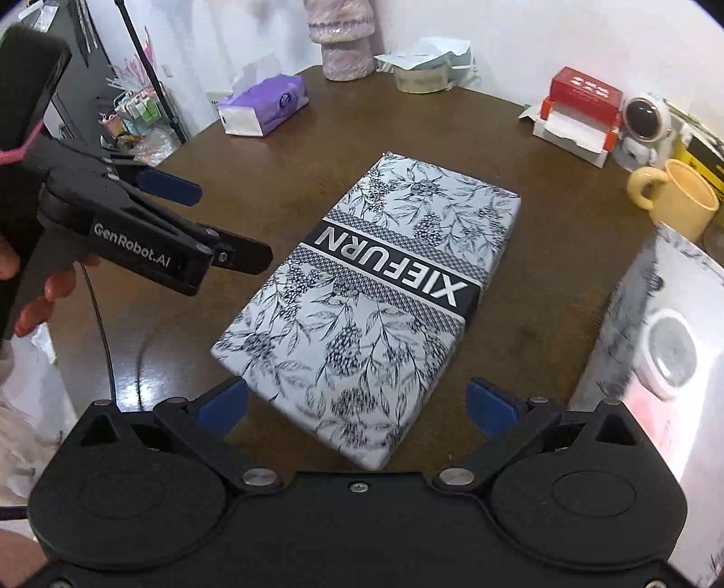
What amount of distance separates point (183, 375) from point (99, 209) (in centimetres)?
20.8

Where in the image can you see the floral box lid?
[371,312]

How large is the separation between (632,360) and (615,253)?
19.6 cm

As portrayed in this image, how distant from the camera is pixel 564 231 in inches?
11.11

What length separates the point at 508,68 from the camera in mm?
427

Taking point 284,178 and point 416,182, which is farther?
point 284,178

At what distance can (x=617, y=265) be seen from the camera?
0.826 ft

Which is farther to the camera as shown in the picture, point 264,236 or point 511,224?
point 264,236

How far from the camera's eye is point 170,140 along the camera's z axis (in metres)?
1.33

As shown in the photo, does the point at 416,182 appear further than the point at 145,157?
No

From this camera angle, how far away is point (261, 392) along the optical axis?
21.3 cm

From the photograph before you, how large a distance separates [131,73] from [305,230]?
1.69 meters

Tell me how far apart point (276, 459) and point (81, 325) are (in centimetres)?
33.7

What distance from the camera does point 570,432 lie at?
6.9 centimetres

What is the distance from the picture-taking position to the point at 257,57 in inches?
28.64

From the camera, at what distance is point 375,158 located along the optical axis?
37.7 centimetres

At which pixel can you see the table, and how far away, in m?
(290,149), 0.420 m

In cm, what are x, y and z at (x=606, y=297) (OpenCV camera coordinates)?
(22.0, 0.4, 23.8)

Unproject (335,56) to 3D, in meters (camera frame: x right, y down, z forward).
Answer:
(-0.043, -0.447, 0.518)
